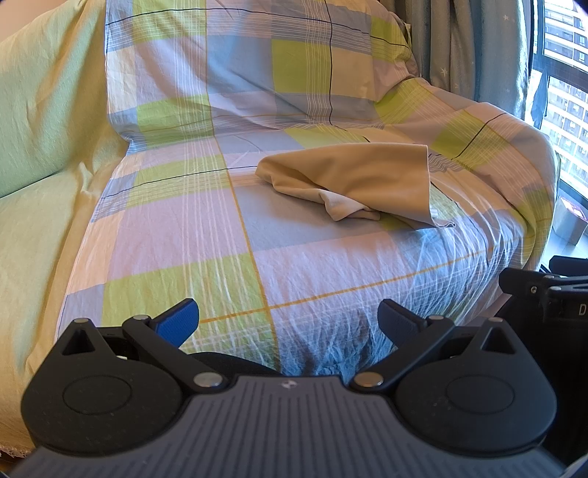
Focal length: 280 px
Could you check if the surface at x=171, y=160 is closer to the camera than 0.3 meters?
No.
Could you check if the surface at x=96, y=144 is closer to the camera than 1 meter?
Yes.
Could you check if the surface at x=178, y=311 is closer to the camera than 0.16 meters?
Yes.
Could you check if the surface at x=255, y=34 is closer to the camera than 0.22 meters?
No.
Could you check if the surface at x=284, y=215 is closer to the camera than 0.1 meters?
No.
Could you check if the surface at x=328, y=55 is closer to the camera than 0.3 meters?
No.
If I'm looking through this camera, how far away is the surface at x=300, y=312 in m? Reply in plain English.
From where the picture was taken, the surface at x=300, y=312 is about 0.249 meters away.
